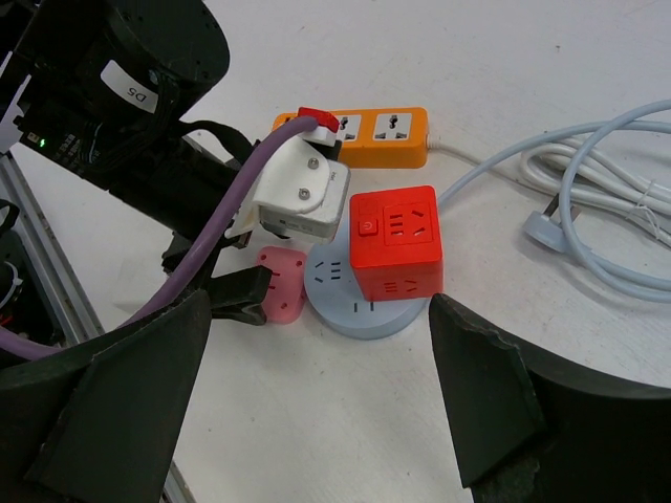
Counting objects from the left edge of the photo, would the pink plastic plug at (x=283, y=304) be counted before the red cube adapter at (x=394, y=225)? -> yes
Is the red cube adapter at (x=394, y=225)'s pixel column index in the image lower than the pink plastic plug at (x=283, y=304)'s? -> no
